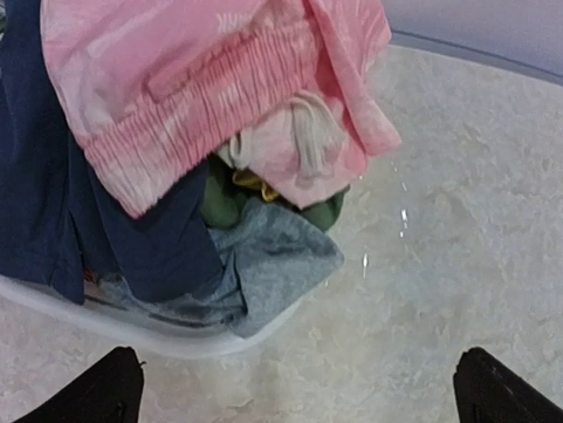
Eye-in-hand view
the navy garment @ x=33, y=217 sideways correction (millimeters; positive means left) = +170
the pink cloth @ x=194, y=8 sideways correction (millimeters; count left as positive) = +43
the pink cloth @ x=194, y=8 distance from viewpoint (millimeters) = 153
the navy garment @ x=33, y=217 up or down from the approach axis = down
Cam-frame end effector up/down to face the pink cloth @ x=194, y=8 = up
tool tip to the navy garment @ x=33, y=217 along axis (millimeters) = 121
